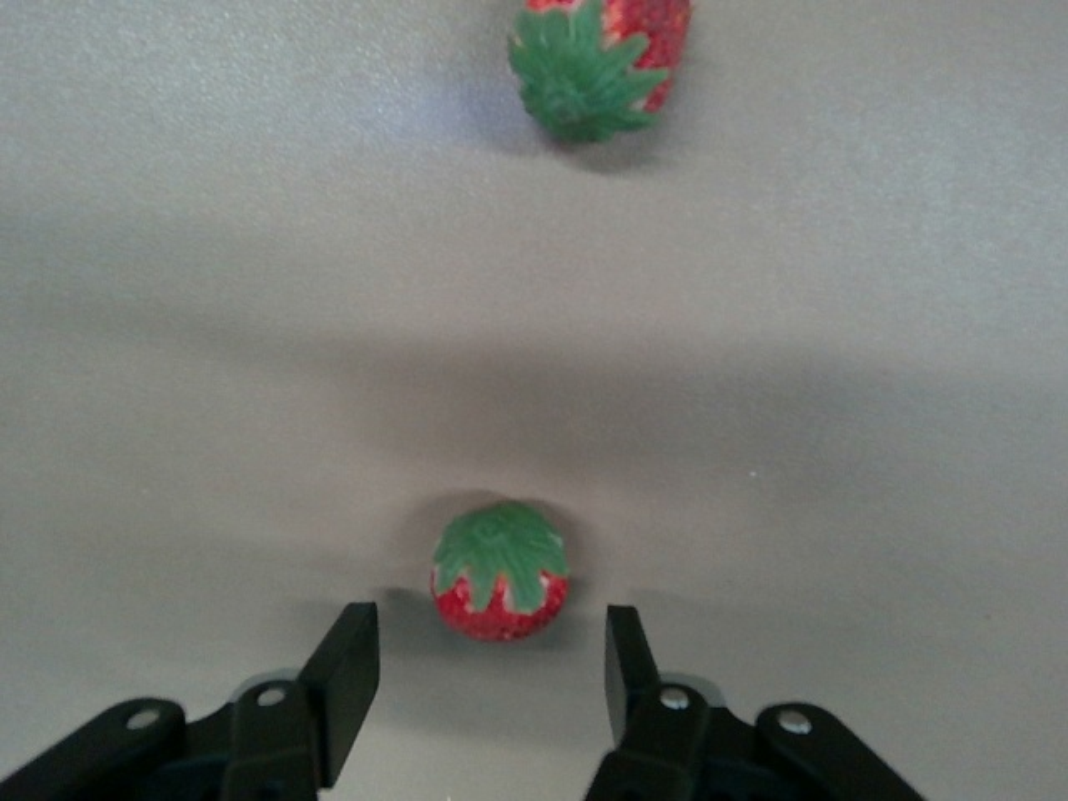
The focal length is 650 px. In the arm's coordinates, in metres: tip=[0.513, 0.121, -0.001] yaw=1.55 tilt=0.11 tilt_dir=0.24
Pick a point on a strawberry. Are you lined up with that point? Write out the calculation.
Strawberry: pixel (594, 62)
Spot straight below the gripper: (496, 628)
Error right in the picture ≈ 0.020 m
Error up in the picture ≈ 0.126 m
Picture right, in the arm's axes = (cos(yaw), sin(yaw)) = (cos(1.55), sin(1.55)) = (0.021, 1.000)
Picture up, in the arm's axes = (-sin(yaw), cos(yaw)) = (-1.000, 0.021)
Move = error right × picture right + error up × picture up = 0.020 × (0.021, 1.000) + 0.126 × (-1.000, 0.021) = (-0.126, 0.023) m
Goal = tip + move = (0.513, 0.121) + (-0.126, 0.023) = (0.387, 0.144) m
Distance to move = √((-0.126)² + 0.023²) = 0.128 m
Lined up (within 0.02 m)? 0.128 ≥ 0.02, so no
